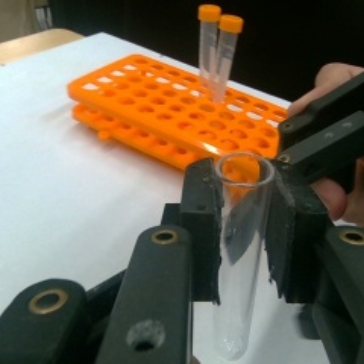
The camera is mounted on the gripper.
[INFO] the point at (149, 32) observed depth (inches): 49
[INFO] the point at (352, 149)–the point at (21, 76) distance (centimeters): 42
